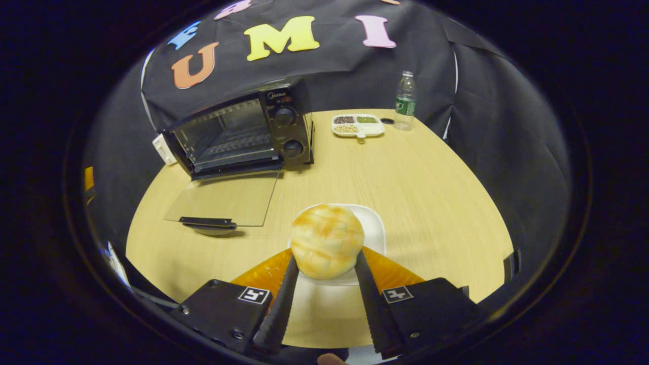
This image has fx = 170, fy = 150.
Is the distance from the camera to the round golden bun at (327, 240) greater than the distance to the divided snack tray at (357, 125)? No
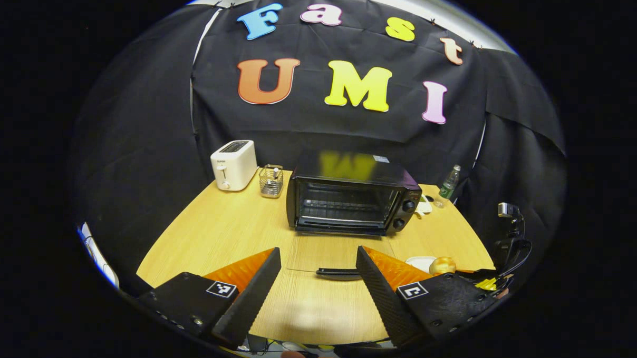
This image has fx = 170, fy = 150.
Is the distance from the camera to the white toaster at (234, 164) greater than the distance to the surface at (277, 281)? Yes
